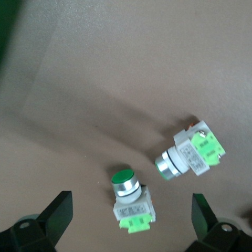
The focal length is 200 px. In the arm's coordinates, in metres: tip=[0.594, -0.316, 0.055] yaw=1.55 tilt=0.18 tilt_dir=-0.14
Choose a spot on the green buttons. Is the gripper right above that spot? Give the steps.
Green buttons: pixel (130, 202)
Where the gripper would land: (136, 175)
Offset right in the image ≈ -0.005 m
Offset up in the image ≈ -0.026 m
Image right, in the arm's axes = (cos(yaw), sin(yaw)) = (cos(1.55), sin(1.55)) = (0.021, 1.000)
Image up, in the arm's axes = (-sin(yaw), cos(yaw)) = (-1.000, 0.021)
Move = offset right * image right + offset up * image up = -0.005 * (0.021, 1.000) + (-0.026) * (-1.000, 0.021) = (0.026, -0.006) m
Goal = tip + move = (0.594, -0.316) + (0.026, -0.006) = (0.620, -0.322) m
Distance to move = sqrt(0.026^2 + (-0.006)^2) = 0.027 m
Lined up (within 0.02 m)? 0.027 >= 0.02, so no
